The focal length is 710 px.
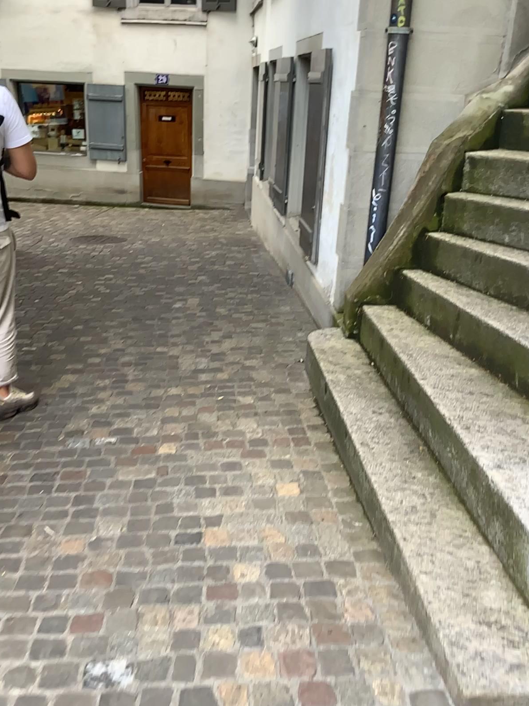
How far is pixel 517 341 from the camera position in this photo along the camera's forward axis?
108 inches

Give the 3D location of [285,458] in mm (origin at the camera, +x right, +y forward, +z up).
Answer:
(88, 2995, -445)

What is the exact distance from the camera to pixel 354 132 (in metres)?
4.14

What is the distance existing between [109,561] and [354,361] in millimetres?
1775

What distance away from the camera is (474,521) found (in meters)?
2.29

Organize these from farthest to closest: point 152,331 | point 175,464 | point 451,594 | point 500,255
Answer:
point 152,331
point 500,255
point 175,464
point 451,594

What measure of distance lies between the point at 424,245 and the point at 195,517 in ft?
7.04

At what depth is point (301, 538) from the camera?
243cm

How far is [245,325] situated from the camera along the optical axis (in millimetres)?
4943

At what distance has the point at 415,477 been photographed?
101 inches

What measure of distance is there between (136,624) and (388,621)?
716 millimetres

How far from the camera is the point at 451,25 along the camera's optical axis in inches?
155

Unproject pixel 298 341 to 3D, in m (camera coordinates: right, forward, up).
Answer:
(0.22, 4.56, 0.07)

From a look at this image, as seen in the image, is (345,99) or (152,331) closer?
(345,99)

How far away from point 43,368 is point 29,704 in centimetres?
266

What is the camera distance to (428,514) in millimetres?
2343

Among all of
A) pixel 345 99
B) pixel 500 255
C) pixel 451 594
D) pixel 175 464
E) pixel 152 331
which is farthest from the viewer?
pixel 152 331

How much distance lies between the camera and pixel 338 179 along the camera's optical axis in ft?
14.2

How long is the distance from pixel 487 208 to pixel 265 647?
264 cm

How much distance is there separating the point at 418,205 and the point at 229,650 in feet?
8.80

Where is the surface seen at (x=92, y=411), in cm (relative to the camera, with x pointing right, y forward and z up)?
(-86, 353, -29)

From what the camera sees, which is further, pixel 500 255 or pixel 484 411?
pixel 500 255
